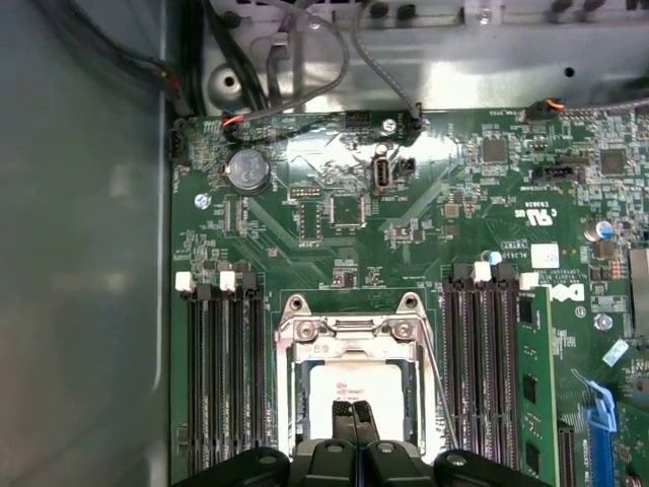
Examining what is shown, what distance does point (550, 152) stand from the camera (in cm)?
19.9

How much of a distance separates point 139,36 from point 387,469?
0.196 m

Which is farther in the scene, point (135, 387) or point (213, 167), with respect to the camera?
point (213, 167)

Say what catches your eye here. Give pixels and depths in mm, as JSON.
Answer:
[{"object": "silver cpu cover", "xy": [350, 329], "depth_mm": 189}, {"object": "blue clip", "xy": [601, 422], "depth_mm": 179}]

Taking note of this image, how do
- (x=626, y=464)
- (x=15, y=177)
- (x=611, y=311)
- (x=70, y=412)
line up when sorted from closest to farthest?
(x=15, y=177), (x=70, y=412), (x=626, y=464), (x=611, y=311)

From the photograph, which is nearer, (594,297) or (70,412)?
(70,412)

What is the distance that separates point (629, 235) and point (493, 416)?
111 millimetres

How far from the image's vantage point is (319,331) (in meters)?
0.192

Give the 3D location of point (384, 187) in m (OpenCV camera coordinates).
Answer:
(0.028, -0.029, 0.190)

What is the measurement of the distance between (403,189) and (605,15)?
15.1 cm

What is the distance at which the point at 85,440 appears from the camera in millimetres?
135

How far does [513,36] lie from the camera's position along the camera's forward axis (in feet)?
0.713

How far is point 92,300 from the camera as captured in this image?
0.463ft

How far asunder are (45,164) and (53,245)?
24 millimetres

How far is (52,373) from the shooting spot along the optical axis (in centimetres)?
11.9

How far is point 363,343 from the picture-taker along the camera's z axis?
7.42 inches

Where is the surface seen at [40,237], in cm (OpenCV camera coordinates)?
(-8.3, -0.3, 11.6)

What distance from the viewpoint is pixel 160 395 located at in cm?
19.1
